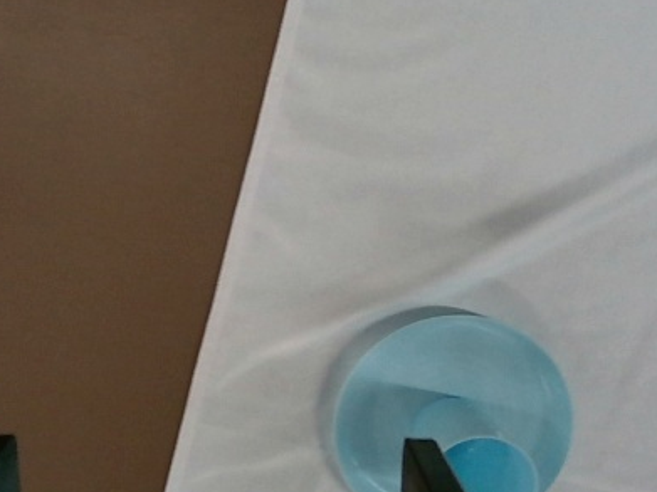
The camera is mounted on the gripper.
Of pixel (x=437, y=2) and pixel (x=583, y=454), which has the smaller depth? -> It's pixel (x=437, y=2).
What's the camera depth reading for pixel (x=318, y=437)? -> It's 530 millimetres away.
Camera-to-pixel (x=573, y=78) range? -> About 491 millimetres.
